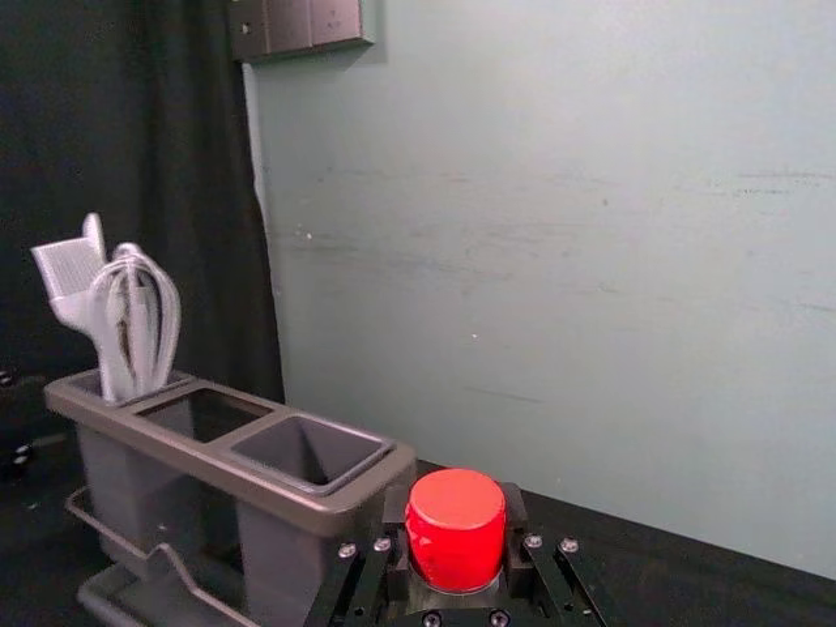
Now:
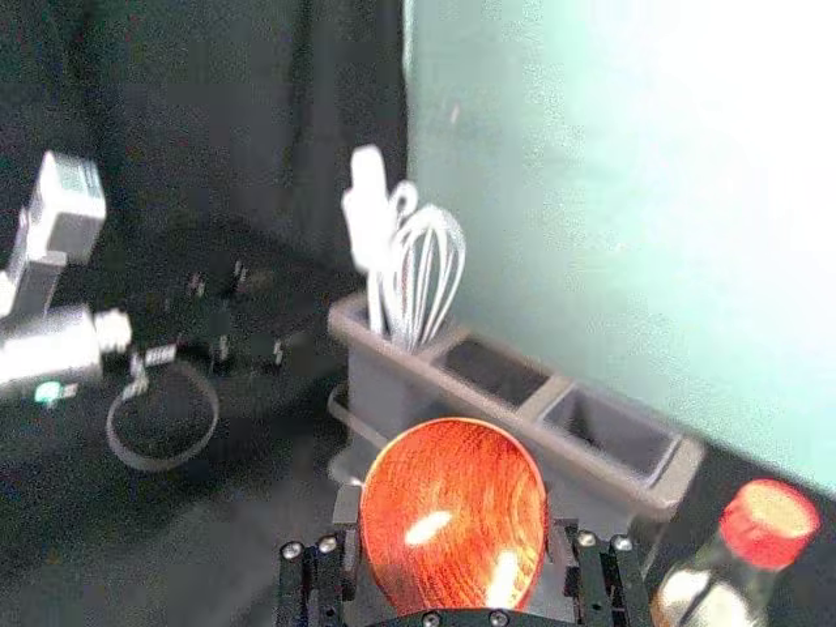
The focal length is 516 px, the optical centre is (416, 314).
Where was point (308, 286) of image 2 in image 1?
hidden
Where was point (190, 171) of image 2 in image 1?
[26, 305]
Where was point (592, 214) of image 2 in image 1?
[443, 311]
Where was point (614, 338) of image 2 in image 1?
[489, 434]
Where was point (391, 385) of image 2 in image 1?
[114, 455]
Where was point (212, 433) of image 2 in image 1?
out of view
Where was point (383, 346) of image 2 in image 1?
[93, 404]
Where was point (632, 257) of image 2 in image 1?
[487, 347]
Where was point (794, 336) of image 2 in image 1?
[646, 401]
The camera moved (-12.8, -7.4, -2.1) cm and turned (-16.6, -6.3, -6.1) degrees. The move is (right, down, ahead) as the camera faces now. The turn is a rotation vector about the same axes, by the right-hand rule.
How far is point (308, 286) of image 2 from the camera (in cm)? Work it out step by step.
Match in image 1: hidden, so can't triangulate
Depth ≈ 70.7 cm
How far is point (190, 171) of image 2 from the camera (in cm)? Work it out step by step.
Match in image 1: (26, 305)
Lens distortion: small
Corrected for the turn = (26, 305) rotated by (16.6, 6.3, 6.1) degrees = (100, 118)
Shift in x = 100 - 190 = -90 px
Pixels from centre = 100 - 416 = -316 px
Depth = (focal length * move right - pixels from centre * move ahead) / shift = (516 * (-12.8) - (-316) * (-2.1)) / (-90) = (-6604.8 - 663.6) / (-90) = -7268.4 / (-90) = 80.8 cm
